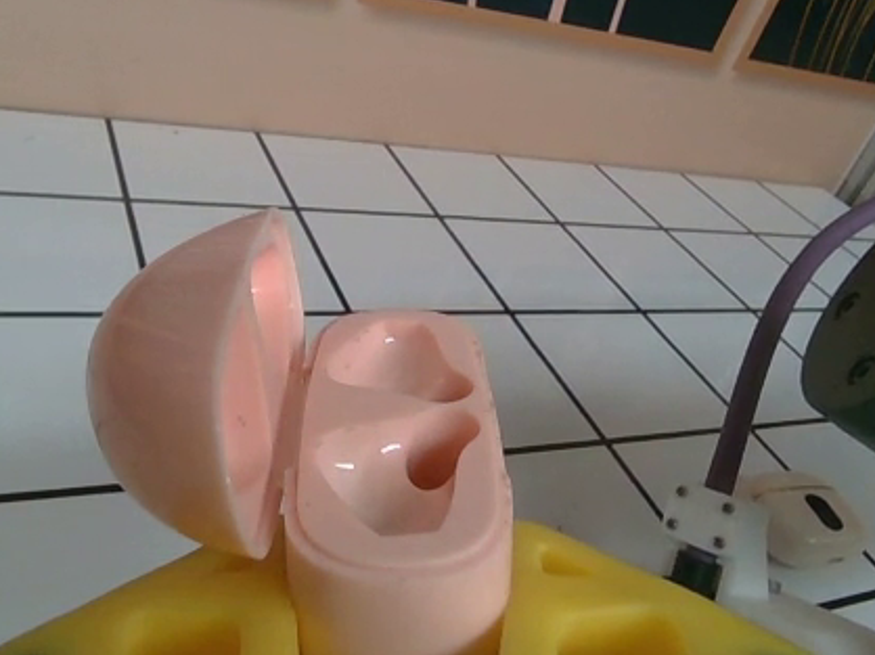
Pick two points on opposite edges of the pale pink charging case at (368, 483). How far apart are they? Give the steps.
True size ≈ 4.4 cm
Edges: (158, 259), (499, 622)
Size in the image = √((499 - 158)² + (622 - 259)²) = 498 px
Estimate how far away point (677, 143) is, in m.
0.727
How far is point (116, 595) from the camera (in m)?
0.072
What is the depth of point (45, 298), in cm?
37.3
